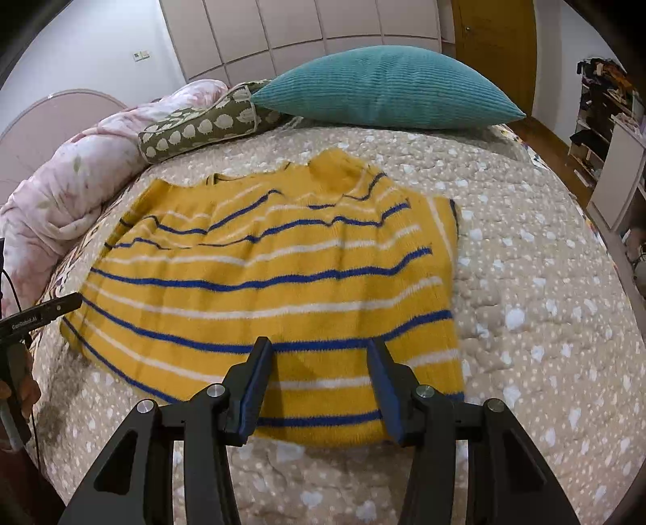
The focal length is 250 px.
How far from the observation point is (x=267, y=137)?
0.399 m

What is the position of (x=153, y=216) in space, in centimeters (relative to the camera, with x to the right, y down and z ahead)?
(-19.0, -7.1, 23.3)

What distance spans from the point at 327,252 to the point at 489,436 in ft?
0.426

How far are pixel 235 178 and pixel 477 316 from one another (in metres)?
0.331

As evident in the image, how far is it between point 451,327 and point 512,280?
0.098 metres

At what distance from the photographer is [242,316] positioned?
143 millimetres

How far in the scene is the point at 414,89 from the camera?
0.256 m

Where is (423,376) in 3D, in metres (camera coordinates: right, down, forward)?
(0.047, 0.045, 0.100)

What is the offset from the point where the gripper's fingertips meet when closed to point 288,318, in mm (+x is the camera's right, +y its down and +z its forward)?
(-18, -14, 7)

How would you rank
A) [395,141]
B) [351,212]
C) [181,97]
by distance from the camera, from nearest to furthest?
1. [351,212]
2. [395,141]
3. [181,97]

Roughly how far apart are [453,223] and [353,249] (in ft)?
0.290

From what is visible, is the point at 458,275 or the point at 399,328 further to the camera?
the point at 458,275

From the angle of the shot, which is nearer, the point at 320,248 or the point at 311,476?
the point at 311,476

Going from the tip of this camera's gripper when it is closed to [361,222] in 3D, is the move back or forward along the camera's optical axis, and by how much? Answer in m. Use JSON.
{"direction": "forward", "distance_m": 0.044}

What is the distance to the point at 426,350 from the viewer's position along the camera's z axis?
107mm

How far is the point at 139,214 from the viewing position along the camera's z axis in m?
0.277

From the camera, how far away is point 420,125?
0.304 metres

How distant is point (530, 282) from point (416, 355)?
13.2 cm

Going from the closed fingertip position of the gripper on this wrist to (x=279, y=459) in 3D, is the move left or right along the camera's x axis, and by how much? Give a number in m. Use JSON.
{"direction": "left", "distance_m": 0.024}

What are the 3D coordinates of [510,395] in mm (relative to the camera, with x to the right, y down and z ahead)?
(118, 72, 106)

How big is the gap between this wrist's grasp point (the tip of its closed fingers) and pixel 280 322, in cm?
2.6

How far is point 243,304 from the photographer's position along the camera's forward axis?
14.7 cm

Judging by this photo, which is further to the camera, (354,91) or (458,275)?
(354,91)

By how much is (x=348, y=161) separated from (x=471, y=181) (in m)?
0.146

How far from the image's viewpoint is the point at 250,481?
0.106 m

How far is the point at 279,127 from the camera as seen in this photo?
0.434 m

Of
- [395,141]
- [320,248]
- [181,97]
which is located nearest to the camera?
[320,248]
